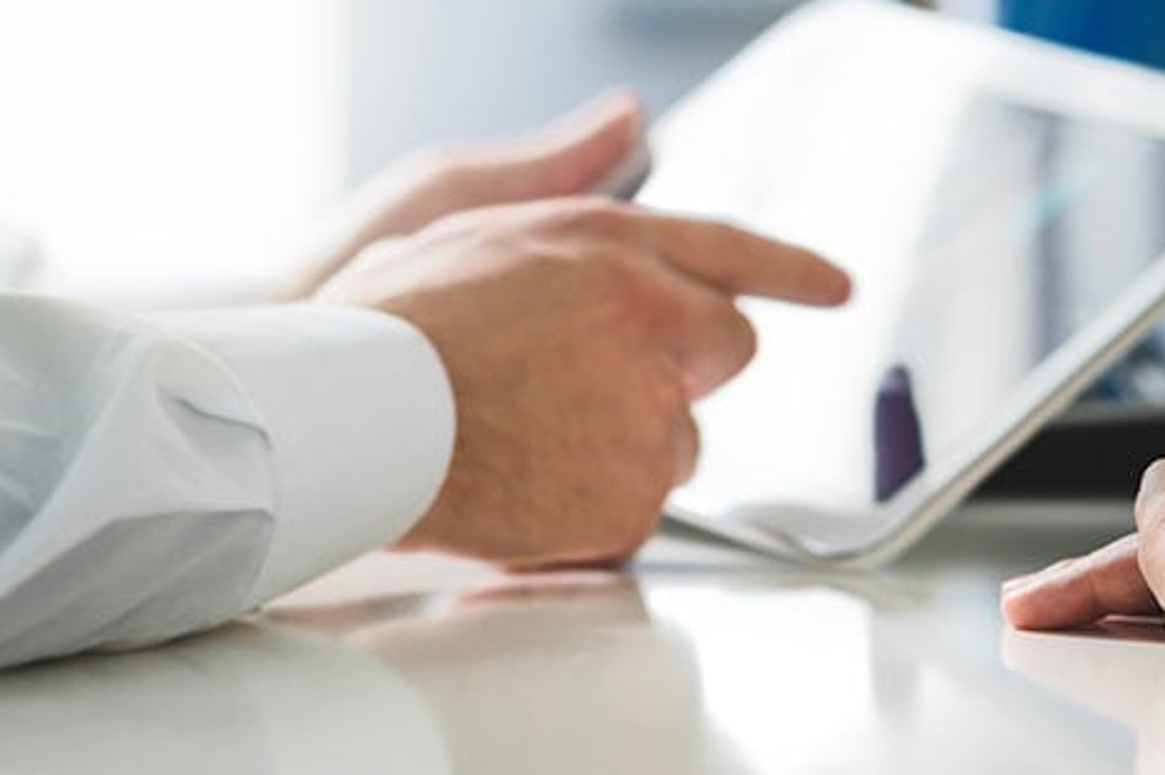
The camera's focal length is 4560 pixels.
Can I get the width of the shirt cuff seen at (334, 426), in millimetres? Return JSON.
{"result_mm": 72}
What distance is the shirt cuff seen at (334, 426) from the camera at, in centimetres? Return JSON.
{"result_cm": 128.2}
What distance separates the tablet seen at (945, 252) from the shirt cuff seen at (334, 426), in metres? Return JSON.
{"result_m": 0.230}
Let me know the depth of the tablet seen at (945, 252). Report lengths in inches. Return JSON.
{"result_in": 56.2}
